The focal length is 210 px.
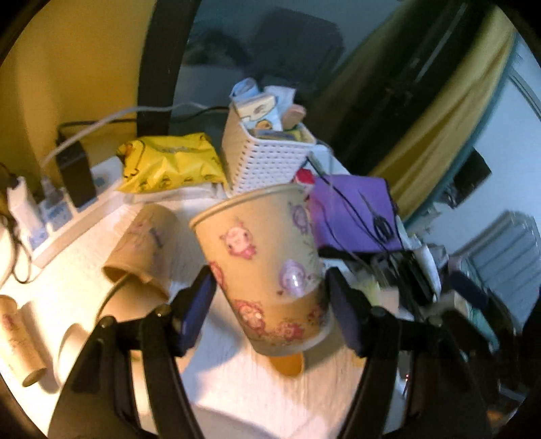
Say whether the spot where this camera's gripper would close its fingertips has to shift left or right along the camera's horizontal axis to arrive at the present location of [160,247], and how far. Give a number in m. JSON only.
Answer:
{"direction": "left", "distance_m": 0.089}

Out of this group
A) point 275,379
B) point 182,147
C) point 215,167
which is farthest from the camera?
point 215,167

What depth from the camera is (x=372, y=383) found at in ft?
0.137

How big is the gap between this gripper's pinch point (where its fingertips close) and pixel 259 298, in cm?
4.2

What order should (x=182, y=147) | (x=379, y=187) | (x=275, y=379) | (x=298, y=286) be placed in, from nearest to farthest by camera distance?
1. (x=298, y=286)
2. (x=275, y=379)
3. (x=182, y=147)
4. (x=379, y=187)

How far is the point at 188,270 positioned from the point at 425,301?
0.415 meters

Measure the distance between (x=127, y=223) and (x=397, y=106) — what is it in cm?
97.9

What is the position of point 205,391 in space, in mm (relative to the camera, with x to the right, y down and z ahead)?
(-62, 165, 143)

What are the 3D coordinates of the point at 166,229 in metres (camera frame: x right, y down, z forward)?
(-0.093, 0.007, 0.171)

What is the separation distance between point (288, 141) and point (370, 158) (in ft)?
2.567

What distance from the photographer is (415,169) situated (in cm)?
73.1

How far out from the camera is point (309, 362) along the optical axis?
197 mm

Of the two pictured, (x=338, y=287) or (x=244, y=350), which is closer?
(x=338, y=287)

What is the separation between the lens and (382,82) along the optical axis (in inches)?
25.83

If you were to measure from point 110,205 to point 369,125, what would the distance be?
942 mm

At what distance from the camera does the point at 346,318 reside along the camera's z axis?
0.261 feet

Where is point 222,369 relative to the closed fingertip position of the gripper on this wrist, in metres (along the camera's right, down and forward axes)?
(-0.046, 0.111, 0.032)

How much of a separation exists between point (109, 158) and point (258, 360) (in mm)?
290

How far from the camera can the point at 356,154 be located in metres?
0.864

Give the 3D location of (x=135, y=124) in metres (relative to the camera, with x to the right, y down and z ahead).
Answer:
(-0.160, -0.117, 0.188)

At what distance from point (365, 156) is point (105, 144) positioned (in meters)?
0.949

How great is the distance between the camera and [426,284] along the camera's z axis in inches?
12.04

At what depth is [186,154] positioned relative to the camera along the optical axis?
0.205 m

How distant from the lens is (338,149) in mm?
903

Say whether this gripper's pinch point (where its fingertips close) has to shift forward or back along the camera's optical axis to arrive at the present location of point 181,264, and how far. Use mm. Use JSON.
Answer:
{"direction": "forward", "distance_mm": 69}

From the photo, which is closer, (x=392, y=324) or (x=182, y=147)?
(x=392, y=324)

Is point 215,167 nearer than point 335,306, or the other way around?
point 335,306
